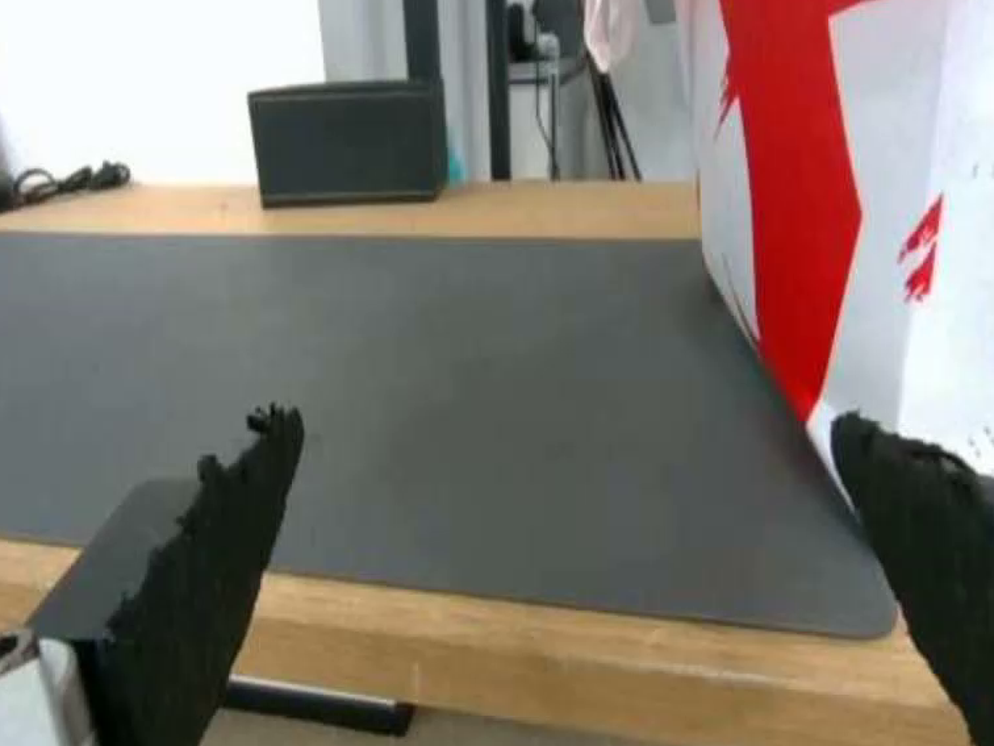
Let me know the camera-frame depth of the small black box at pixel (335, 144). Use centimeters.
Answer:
70.2 centimeters
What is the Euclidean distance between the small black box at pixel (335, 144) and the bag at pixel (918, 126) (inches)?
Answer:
25.0 inches
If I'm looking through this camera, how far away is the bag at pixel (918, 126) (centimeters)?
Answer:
17.8 centimeters
